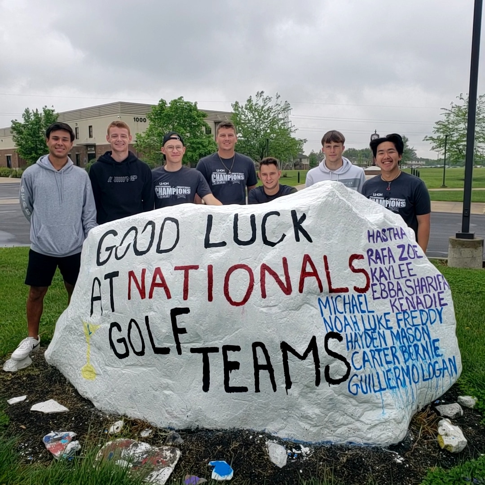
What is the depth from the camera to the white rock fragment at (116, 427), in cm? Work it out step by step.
Opposite edges: (108, 431), (124, 424)
Real size across the line of sight ≈ 11.1 cm
Size in the image = sqrt((124 - 108)^2 + (431 - 424)^2) = 17 px
Focal length ≈ 460 px
Depth = focal length * real size / size in the image = 460 * 11.1 / 17 = 300.4 cm
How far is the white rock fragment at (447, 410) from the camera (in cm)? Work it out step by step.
Opposite edges: (439, 413), (462, 409)
Real size across the line of sight ≈ 15.9 cm
Size in the image = sqrt((462 - 439)^2 + (413 - 409)^2) = 23 px
Depth = focal length * real size / size in the image = 460 * 15.9 / 23 = 318.0 cm
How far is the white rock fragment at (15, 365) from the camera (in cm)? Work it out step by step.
Opposite edges: (3, 365), (32, 362)
Real size across the line of sight ≈ 23.8 cm
Size in the image = sqrt((32 - 3)^2 + (365 - 362)^2) = 29 px
Depth = focal length * real size / size in the image = 460 * 23.8 / 29 = 377.5 cm
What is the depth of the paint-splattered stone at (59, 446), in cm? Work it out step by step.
Opposite edges: (44, 445), (80, 445)
Real size across the line of sight ≈ 21.2 cm
Size in the image = 80 - 44 = 36 px
Depth = focal length * real size / size in the image = 460 * 21.2 / 36 = 270.9 cm
